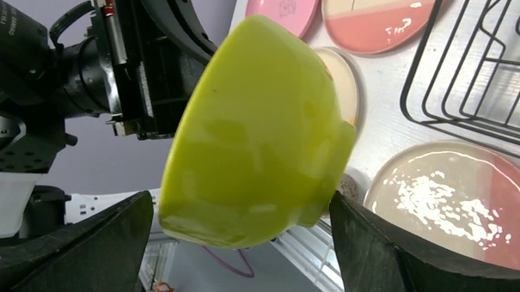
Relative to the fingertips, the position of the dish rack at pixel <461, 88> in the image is higher.
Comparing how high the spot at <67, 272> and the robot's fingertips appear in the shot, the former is lower.
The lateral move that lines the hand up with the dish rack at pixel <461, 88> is 250 mm right.
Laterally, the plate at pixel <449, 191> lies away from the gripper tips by 237 mm right.
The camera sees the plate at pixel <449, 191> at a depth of 393 mm.
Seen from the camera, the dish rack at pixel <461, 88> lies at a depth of 392 mm.
